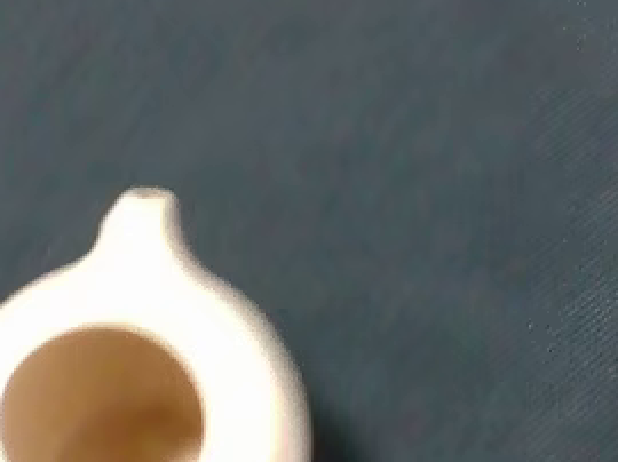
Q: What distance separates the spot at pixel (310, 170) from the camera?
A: about 0.389 m
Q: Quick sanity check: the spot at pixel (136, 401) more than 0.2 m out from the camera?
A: yes
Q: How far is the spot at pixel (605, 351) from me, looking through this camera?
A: about 0.366 m
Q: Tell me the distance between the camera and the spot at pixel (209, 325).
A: about 0.309 m
